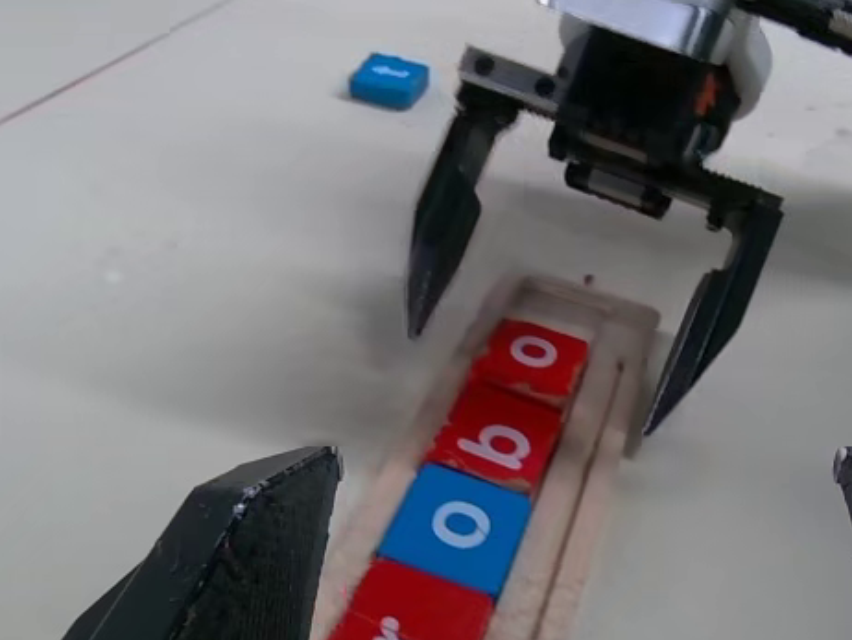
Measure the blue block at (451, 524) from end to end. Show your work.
Real size: about 3.0 cm
Endpoints: (401, 507), (516, 548)
Size in the image = sqrt((516 - 401)^2 + (548 - 507)^2) = 122 px
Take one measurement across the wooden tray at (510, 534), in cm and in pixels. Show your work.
Real size: about 6.0 cm
Endpoints: (369, 488), (590, 561)
Size in the image = sqrt((590 - 369)^2 + (561 - 488)^2) = 233 px
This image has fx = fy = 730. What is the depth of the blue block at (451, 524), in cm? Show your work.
Depth = focal length * real size / size in the image = 730 * 3.0 / 122 = 18.0 cm
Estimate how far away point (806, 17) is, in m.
0.15
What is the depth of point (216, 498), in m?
0.07
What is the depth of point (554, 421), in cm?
21.1
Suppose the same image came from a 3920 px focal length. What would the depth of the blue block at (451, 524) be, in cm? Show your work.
Depth = focal length * real size / size in the image = 3920 * 3.0 / 122 = 96.4 cm
